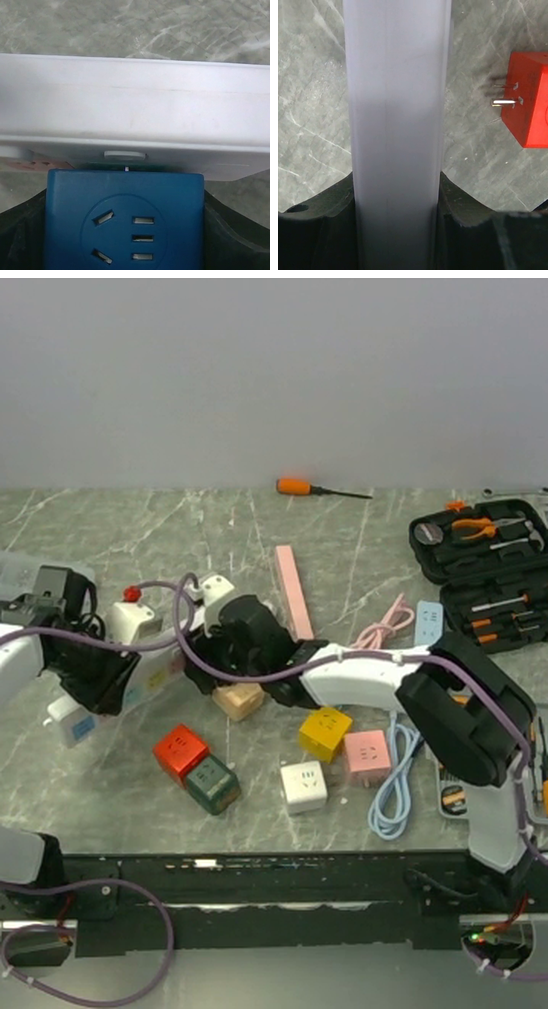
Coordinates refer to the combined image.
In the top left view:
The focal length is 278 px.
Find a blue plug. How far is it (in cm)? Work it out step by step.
Position in the image: (122, 236)
Edges: (45, 238), (202, 240)
Span in the image = sqrt((202 - 45)^2 + (240 - 238)^2) = 157 px
True span ≈ 5.5 cm
Depth = focal length * true span / span in the image = 278 * 5.5 / 157 = 9.7 cm
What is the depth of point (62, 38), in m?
0.22
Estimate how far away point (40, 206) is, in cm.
10.4
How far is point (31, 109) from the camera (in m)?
0.09
